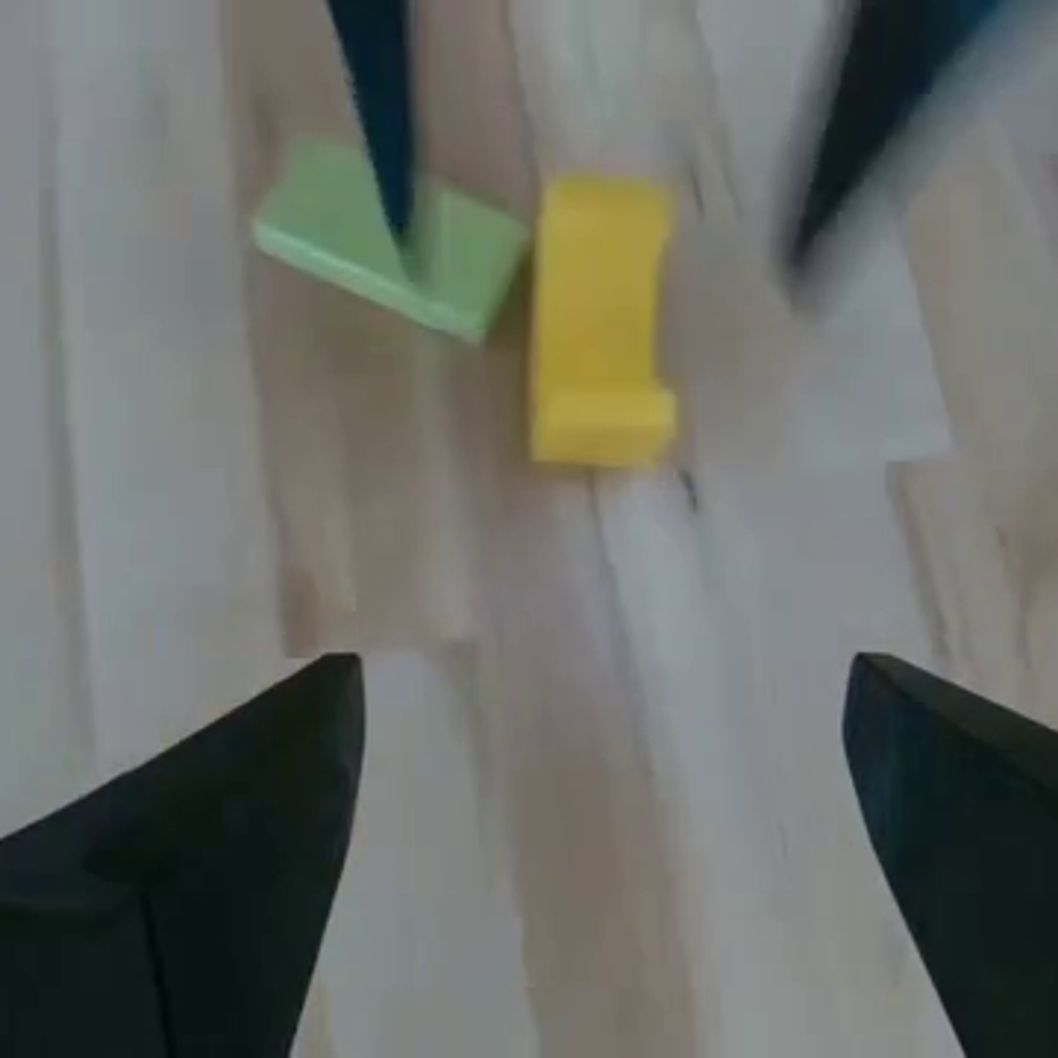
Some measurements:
Quick check: width of the yellow block @ 603,409?
Answer:
roughly 0.028 meters
wondering how long the yellow block @ 603,409 is
Answer:
roughly 0.067 meters
